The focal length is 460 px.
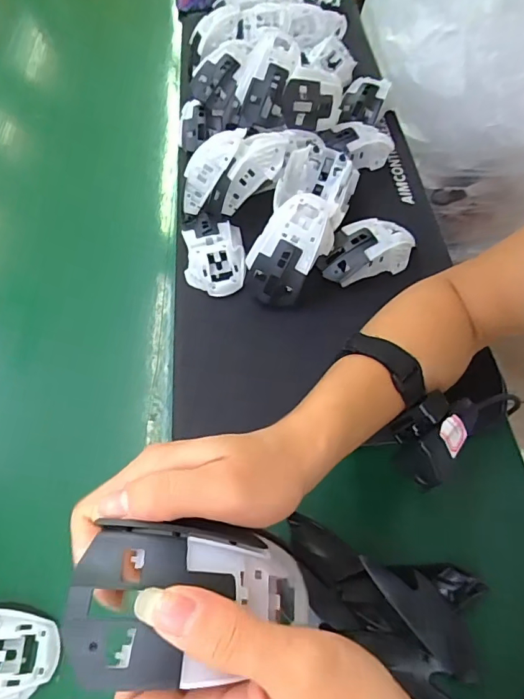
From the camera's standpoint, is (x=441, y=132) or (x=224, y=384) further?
(x=441, y=132)

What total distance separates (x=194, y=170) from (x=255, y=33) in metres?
0.292

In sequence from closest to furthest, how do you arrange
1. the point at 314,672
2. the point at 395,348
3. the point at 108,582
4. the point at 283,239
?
1. the point at 314,672
2. the point at 108,582
3. the point at 395,348
4. the point at 283,239

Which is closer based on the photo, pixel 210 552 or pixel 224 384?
pixel 210 552

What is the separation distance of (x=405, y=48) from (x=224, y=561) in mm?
744

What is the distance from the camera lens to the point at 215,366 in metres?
0.456

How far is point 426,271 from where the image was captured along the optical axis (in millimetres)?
506

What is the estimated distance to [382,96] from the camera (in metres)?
0.654

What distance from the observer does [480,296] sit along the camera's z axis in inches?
13.45

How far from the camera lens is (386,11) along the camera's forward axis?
74.7cm

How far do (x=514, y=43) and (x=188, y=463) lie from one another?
0.768m

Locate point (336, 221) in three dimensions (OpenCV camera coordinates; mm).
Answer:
(82, -141, 509)

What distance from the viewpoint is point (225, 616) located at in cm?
16.7

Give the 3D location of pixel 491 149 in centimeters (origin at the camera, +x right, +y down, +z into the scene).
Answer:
(34.8, -30.2, 69.9)

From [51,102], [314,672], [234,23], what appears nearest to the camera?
[314,672]

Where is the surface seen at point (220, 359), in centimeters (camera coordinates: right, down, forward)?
(-4.1, 1.0, 45.8)

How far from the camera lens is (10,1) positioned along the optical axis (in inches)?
54.20

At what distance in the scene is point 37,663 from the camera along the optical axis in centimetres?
32.4

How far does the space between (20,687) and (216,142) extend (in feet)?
1.639

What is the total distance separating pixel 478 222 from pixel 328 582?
2.354ft

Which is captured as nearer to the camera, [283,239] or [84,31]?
[283,239]

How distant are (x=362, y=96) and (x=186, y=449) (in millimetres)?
600

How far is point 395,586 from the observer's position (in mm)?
331
